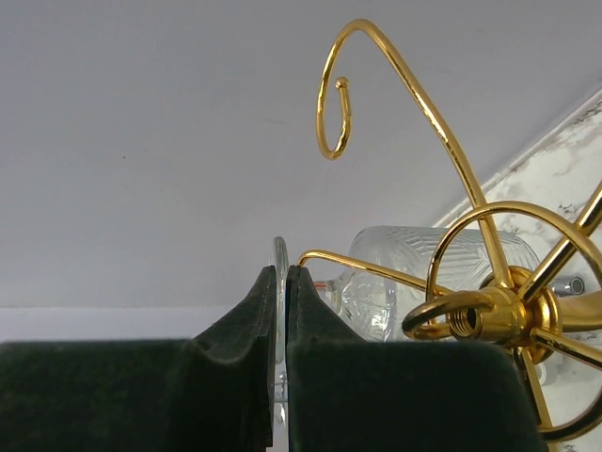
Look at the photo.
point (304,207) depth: 587 millimetres.
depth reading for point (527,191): 468 millimetres.
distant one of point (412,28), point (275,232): Point (275,232).
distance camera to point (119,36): 320 millimetres.
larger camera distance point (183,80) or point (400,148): Point (400,148).
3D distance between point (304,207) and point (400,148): 180 millimetres.
